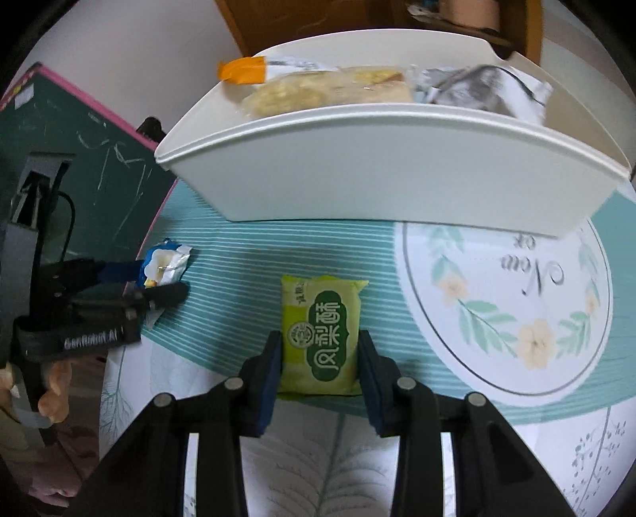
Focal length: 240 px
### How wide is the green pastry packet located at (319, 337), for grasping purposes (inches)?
1.4 in.

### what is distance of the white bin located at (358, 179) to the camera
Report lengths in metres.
0.121 m.

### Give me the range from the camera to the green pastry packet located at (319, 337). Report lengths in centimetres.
10.9 cm.

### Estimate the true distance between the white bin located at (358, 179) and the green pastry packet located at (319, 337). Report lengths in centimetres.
8.3 cm.

